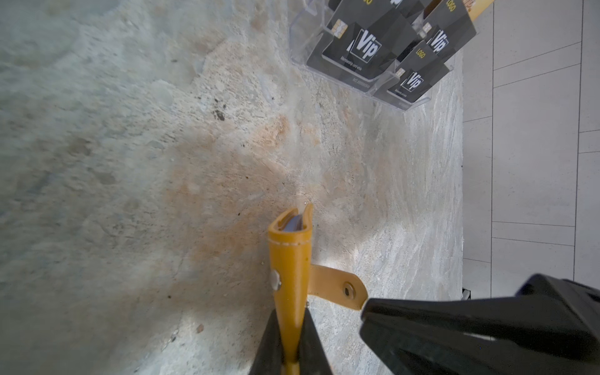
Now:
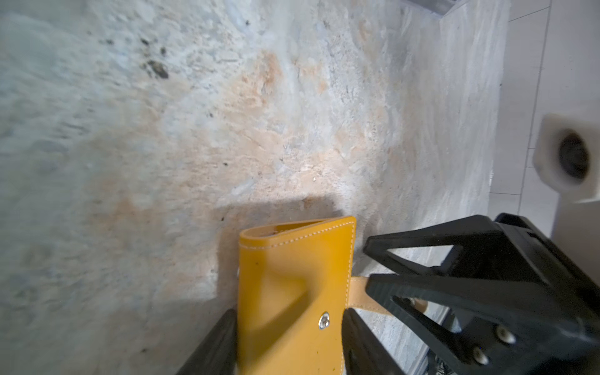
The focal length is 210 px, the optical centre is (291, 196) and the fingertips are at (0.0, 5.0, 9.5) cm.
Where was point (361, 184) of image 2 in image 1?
[341, 216]
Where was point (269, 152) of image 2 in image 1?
[276, 176]
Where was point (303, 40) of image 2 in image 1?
[305, 112]
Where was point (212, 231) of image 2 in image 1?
[231, 220]
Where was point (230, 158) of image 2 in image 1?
[250, 174]
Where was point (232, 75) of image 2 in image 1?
[260, 125]
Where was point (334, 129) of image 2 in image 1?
[322, 171]
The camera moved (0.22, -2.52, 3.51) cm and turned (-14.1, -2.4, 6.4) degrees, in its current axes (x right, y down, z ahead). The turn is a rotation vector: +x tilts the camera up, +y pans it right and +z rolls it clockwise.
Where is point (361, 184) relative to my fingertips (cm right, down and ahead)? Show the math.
Same point in image 1: (341, 216)
Lens distortion: small
Without the rotation = (341, 216) rotated by (14.1, 2.4, -6.4) degrees = (350, 158)
Shift in y = 158 - 184 = -26 px
Pixels from centre = 158 - 196 = -38 px
Depth = (focal length * move down - pixels from centre * move ahead) / shift = (210 * (-2.52) - (-38) * 3.51) / (-26) = (-529.2 - (-133.38)) / (-26) = -395.82 / (-26) = 15.2 cm
Right of the camera = (x - centre x) * depth / focal length = (361 - 291) * 15.2 / 210 = 5.1 cm
Down from the camera = (y - centre y) * depth / focal length = (184 - 196) * 15.2 / 210 = -0.9 cm
From the fingertips = (right, down, depth) - fingertips = (5.1, -0.9, 15.2) - (0.0, 5.0, 9.5) = (5.1, -5.9, 5.7) cm
Is that point where the fingertips would close? no
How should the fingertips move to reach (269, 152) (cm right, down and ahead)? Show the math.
Same point in image 1: (276, 176)
Lens distortion: small
Without the rotation = (276, 176) rotated by (14.1, 2.4, -6.4) degrees = (279, 123)
Shift in y = 123 - 152 = -29 px
Pixels from centre = 123 - 196 = -73 px
Depth = (focal length * move down - pixels from centre * move ahead) / shift = (210 * (-2.52) - (-73) * 3.51) / (-29) = (-529.2 - (-256.23)) / (-29) = -272.97 / (-29) = 9.4 cm
Right of the camera = (x - centre x) * depth / focal length = (269 - 291) * 9.4 / 210 = -1.0 cm
Down from the camera = (y - centre y) * depth / focal length = (152 - 196) * 9.4 / 210 = -2.0 cm
From the fingertips = (right, down, depth) - fingertips = (-1.0, -2.0, 9.4) - (0.0, 5.0, 9.5) = (-1.0, -7.0, -0.1) cm
Is that point where the fingertips would close? no
